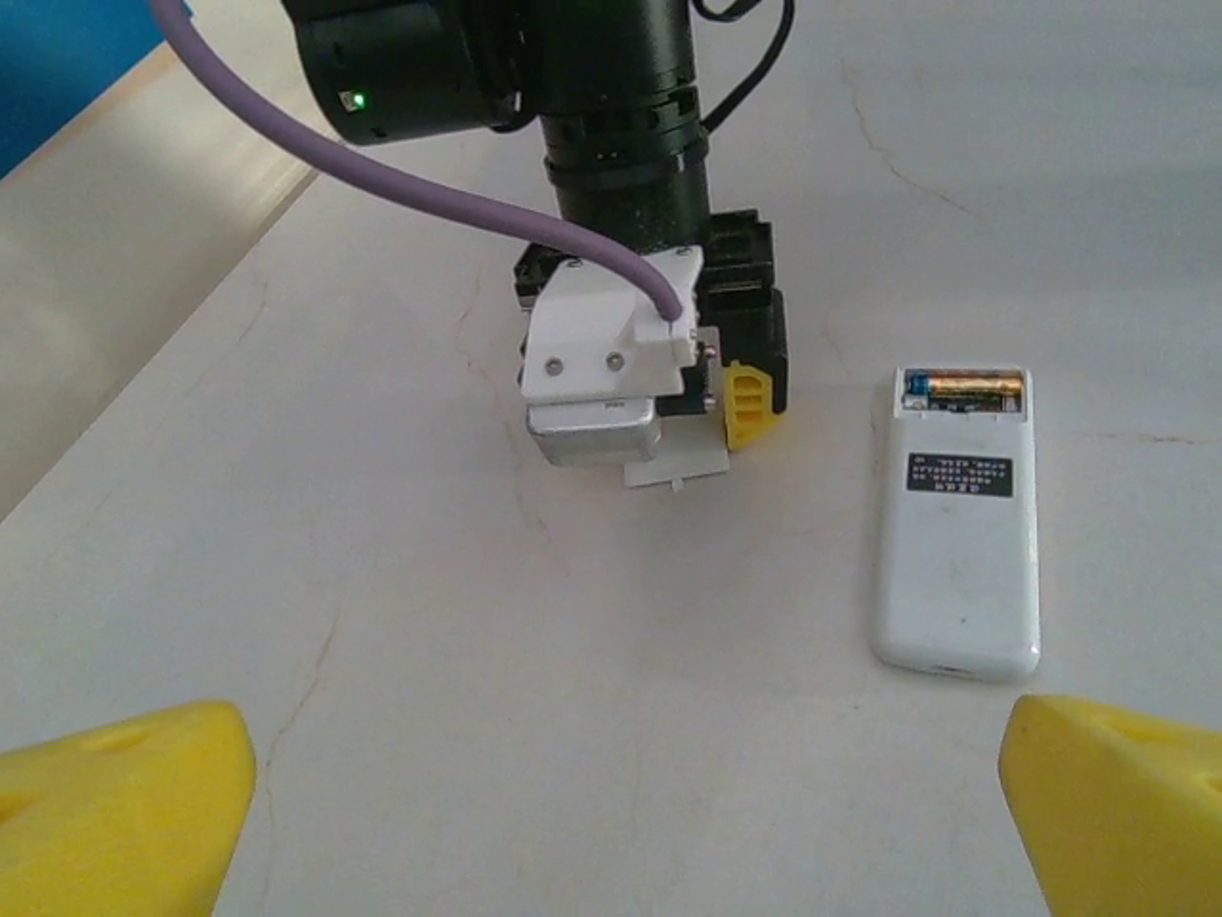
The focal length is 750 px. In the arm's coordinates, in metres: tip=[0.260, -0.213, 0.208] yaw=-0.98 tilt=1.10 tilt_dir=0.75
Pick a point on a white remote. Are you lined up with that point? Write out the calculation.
White remote: pixel (961, 554)
Going straight down, the gripper lands at: (797, 899)
Gap right in the picture: about 0.075 m
Gap up in the picture: about 0.105 m
Picture right, in the arm's axes = (cos(yaw), sin(yaw)) = (cos(-0.98), sin(-0.98)) = (0.557, -0.830)
Picture up, in the arm's axes = (-sin(yaw), cos(yaw)) = (0.830, 0.557)
Move = gap right * picture right + gap up * picture up = 0.075 * (0.557, -0.830) + 0.105 * (0.830, 0.557) = (0.129, -0.004) m
Goal = tip + move = (0.260, -0.213) + (0.129, -0.004) = (0.389, -0.217) m
Distance to move = sqrt(0.129^2 + (-0.004)^2) = 0.129 m
Lined up (within 0.02 m)? 0.129 >= 0.02, so no
